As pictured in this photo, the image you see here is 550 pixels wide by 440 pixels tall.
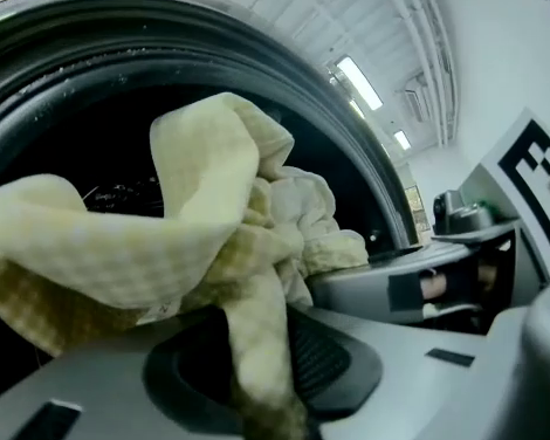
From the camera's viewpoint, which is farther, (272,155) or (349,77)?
(349,77)

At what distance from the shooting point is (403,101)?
2364mm

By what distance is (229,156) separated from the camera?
0.279 feet

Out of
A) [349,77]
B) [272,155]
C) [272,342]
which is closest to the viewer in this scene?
[272,342]

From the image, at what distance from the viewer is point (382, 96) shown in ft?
7.439

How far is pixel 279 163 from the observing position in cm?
11.3

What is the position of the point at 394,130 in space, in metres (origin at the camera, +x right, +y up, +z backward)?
(2.567, 1.847, -3.133)

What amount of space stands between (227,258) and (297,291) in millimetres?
54

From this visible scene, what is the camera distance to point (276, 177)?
115 mm

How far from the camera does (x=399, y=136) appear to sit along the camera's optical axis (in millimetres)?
3113

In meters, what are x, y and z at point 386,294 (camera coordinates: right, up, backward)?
(0.066, -0.044, -0.092)

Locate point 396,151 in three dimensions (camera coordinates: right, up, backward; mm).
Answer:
(3153, 1723, -3951)

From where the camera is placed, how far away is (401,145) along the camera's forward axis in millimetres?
3506

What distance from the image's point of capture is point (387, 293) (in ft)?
0.302

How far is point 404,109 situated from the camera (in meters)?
2.555

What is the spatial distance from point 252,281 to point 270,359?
0.040 metres

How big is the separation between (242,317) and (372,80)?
122.59 inches

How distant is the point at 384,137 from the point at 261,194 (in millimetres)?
4403

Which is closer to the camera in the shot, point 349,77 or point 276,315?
point 276,315

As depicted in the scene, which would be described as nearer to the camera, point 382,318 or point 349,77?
point 382,318

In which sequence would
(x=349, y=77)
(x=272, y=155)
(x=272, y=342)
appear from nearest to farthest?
(x=272, y=342)
(x=272, y=155)
(x=349, y=77)

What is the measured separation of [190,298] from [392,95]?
140.95 inches
